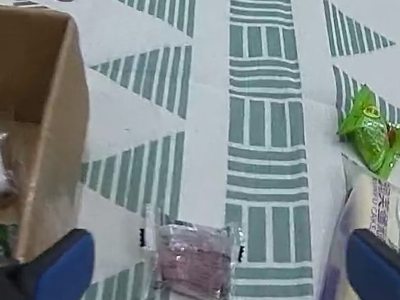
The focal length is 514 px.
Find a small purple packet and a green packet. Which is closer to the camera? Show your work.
Small purple packet: at (194, 262), depth ~ 25.7 cm
Green packet: at (374, 134), depth ~ 34.3 cm
Depths: 25.7 < 34.3
Closer to the camera: small purple packet
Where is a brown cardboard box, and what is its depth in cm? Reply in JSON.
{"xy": [64, 97], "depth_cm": 21.8}
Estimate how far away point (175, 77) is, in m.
0.362
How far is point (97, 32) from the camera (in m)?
0.369
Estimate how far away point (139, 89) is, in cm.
34.7
